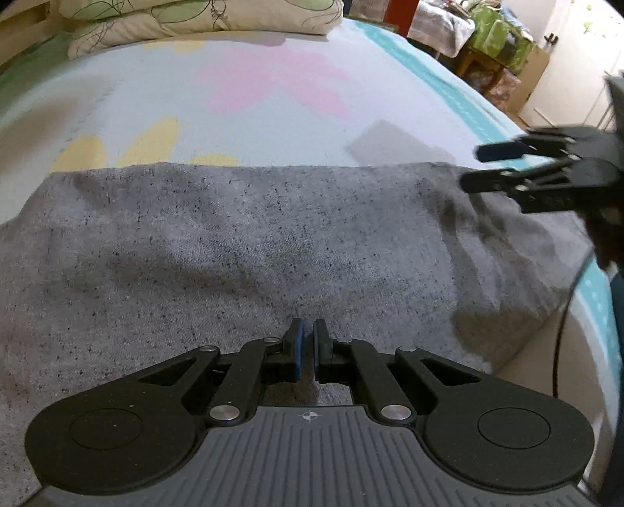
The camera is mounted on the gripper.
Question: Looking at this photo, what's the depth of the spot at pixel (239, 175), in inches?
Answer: 7.4 in.

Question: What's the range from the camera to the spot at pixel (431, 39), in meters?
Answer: 1.020 m.

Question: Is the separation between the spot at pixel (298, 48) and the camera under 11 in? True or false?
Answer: False.

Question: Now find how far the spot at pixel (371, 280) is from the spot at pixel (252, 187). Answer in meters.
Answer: 0.100 m.

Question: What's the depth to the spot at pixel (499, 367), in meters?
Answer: 0.158 m.

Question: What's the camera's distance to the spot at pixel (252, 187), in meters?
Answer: 0.187 m.

